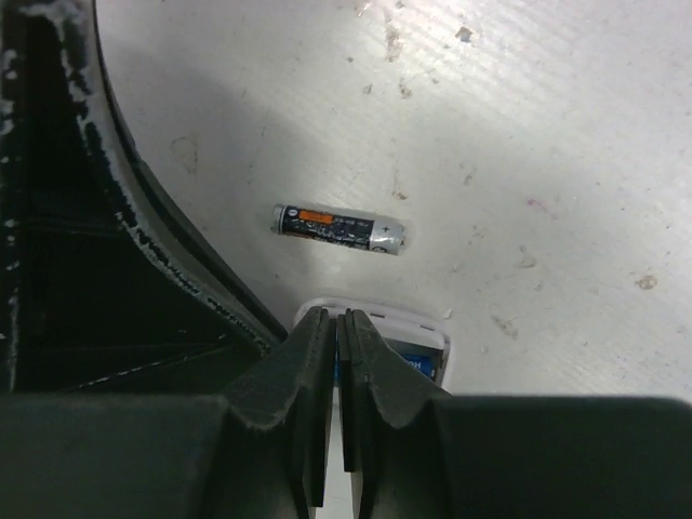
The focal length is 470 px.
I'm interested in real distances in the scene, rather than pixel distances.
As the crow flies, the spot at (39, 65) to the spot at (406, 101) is 3.9 inches.
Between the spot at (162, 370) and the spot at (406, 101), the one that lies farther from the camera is the spot at (406, 101).
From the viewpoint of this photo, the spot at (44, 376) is 3.9 inches away.
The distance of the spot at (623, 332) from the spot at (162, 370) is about 5.5 inches.
